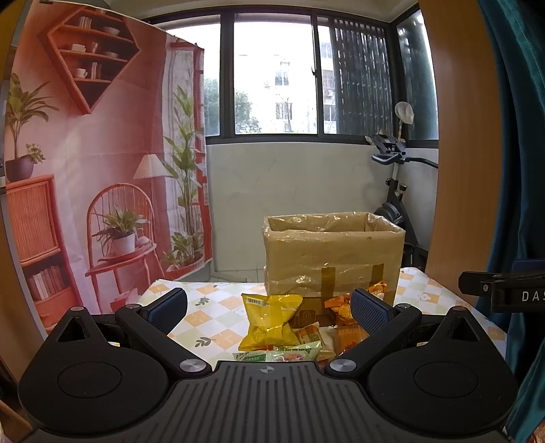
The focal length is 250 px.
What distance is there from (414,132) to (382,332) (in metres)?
2.263

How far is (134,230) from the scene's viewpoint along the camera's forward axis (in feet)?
3.679

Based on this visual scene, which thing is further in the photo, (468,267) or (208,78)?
(208,78)

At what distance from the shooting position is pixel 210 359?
439mm

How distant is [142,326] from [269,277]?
426mm

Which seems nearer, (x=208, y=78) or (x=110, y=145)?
(x=110, y=145)

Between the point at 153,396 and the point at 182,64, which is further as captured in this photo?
the point at 182,64

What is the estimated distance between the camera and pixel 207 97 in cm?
182.2

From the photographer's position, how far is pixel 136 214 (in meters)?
1.125

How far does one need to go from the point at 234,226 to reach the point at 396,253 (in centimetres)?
155.3

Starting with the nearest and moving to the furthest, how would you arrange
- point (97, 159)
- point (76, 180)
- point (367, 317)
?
point (367, 317) → point (76, 180) → point (97, 159)

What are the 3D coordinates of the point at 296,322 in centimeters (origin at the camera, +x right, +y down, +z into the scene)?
(5.5, 20.0, 52.7)

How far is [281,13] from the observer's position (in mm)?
1645

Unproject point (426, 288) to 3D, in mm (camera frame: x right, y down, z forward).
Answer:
(474, 175, 655)

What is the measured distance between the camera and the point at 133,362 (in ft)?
0.183

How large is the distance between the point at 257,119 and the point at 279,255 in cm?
170.7

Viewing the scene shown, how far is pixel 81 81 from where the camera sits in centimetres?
69.7

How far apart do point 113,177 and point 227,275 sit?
1183 mm

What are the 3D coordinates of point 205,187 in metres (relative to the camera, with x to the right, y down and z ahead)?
(-0.438, -0.292, 1.636)

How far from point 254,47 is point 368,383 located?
231.5 centimetres

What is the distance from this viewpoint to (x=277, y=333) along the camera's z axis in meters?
0.440

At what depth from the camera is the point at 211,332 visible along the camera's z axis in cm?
52.4

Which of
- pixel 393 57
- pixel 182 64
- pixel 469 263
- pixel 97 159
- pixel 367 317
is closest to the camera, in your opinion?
pixel 367 317
